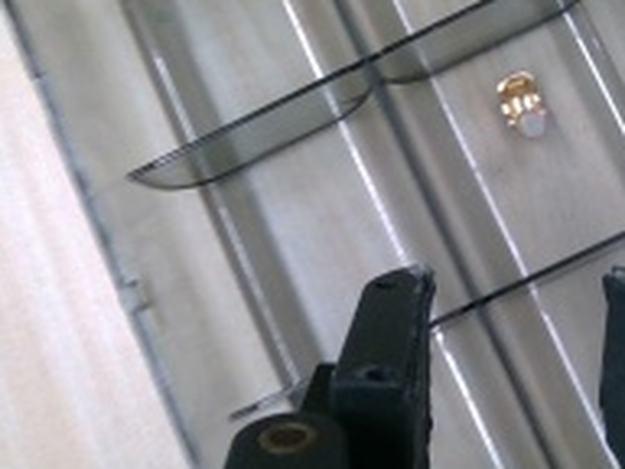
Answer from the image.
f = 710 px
Camera-wise, the surface at <291, 40> or the surface at <398, 434>, which is closer?
the surface at <398, 434>
Checking: how far is the surface at <281, 21> from the surface at <359, 17>, in m?
approximately 0.02 m
How far away does the surface at <281, 21> sit from the point where this was shot, in m?
approximately 0.19 m
What's the 3D distance the surface at <170, 425> to the surface at <83, 278>, in m?
approximately 0.05 m
What's the range from the camera to the surface at <83, 278>, in m?
approximately 0.20 m
what's the real distance the surface at <333, 21> to the surface at <398, 434>
[m]
approximately 0.14 m
